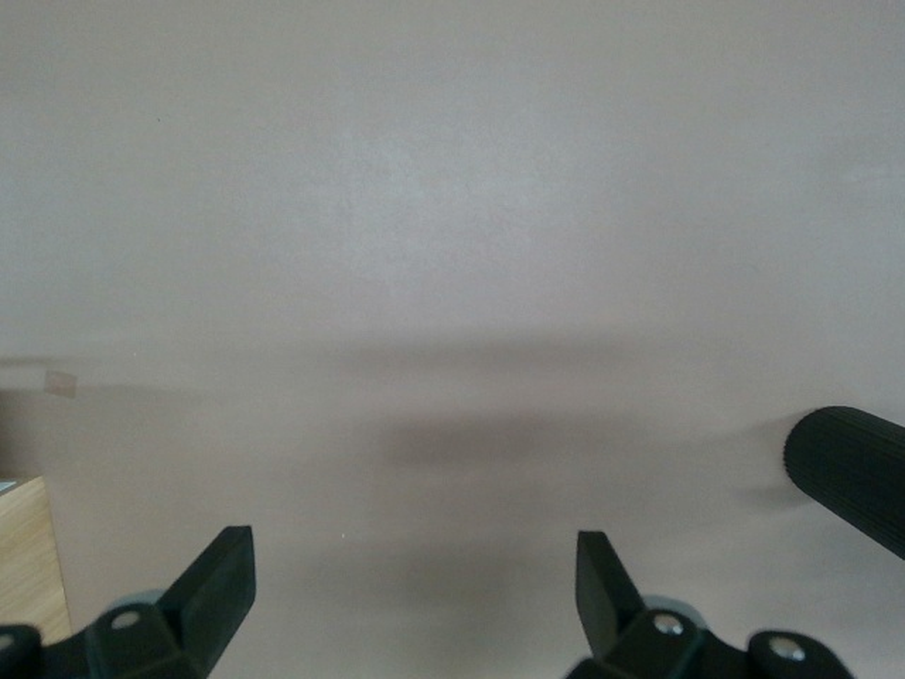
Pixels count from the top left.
The sideways correction needed to align the end effector with the black ribbed cylinder at x=849, y=467 is 336 millimeters right.
The along-axis distance from the fingertips to the black ribbed cylinder at x=849, y=467 works out to 271 millimeters.
